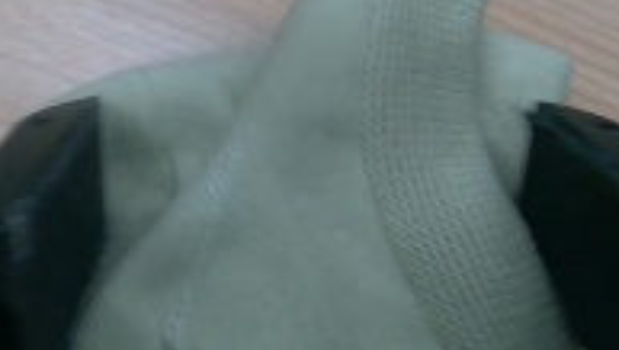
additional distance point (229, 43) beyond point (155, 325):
3.0 centimeters
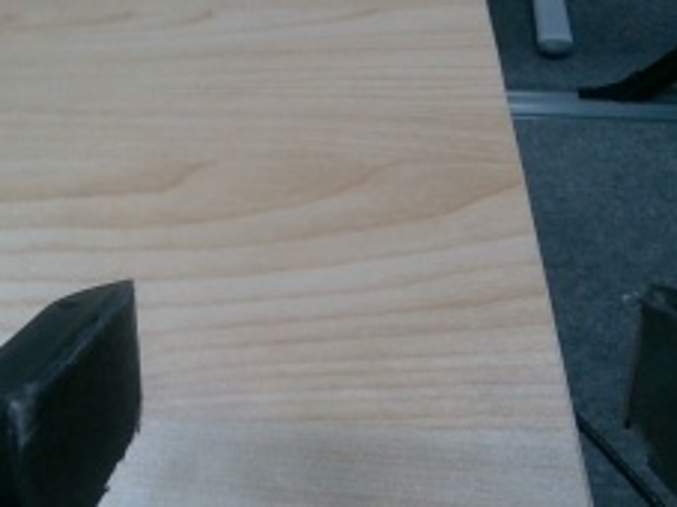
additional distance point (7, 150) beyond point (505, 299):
3.5 centimeters
